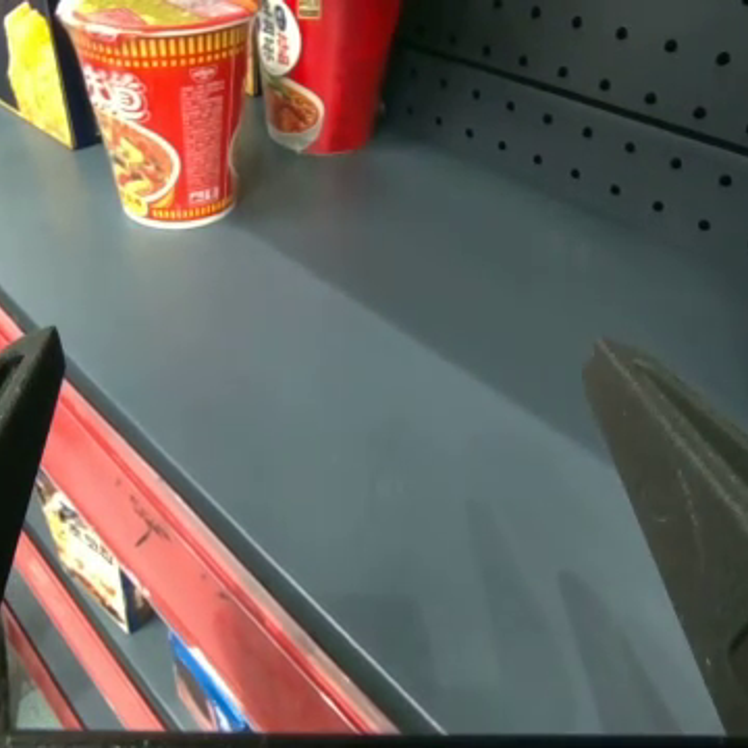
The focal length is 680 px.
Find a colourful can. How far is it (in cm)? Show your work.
Location: (327, 38)
Opposite edges: (262, 76), (381, 76)
Apparent span = 381 - 262 = 119 px
True span ~ 8.1 cm
Depth = focal length * true span / apparent span = 680 * 8.1 / 119 = 46.3 cm
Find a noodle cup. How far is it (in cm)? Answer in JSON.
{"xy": [165, 48], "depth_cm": 33.8}
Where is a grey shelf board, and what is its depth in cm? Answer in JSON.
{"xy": [331, 345], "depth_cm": 32.5}
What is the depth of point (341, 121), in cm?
46.3
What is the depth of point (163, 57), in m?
0.341
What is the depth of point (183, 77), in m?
0.352
